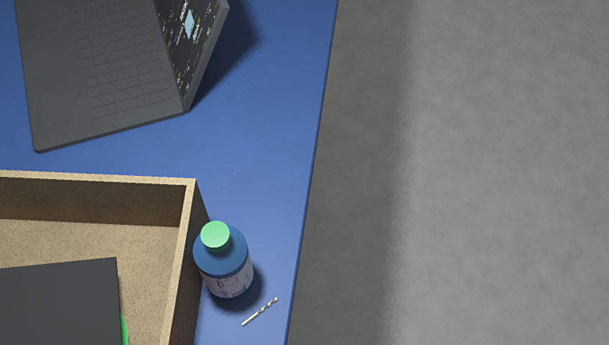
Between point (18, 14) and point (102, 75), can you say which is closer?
point (102, 75)

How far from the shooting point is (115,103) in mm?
879

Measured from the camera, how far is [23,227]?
795mm

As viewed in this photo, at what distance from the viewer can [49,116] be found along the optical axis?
869mm

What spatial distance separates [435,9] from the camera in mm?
2144

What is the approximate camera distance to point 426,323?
5.266 feet

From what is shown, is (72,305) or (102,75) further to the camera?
(102,75)

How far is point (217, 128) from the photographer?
0.869 m

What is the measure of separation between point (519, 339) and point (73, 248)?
120.7 cm

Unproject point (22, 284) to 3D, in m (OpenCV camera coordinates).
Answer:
(-0.307, 0.122, 0.676)

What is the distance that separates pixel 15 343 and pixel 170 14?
0.493 m

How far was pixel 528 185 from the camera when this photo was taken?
1.800 m

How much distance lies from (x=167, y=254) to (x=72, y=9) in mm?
450

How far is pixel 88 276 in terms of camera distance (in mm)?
696

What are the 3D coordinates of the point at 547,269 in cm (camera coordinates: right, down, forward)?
(65.6, 26.3, 167.3)

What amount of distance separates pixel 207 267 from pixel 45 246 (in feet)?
0.826

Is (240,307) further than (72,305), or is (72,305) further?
(240,307)
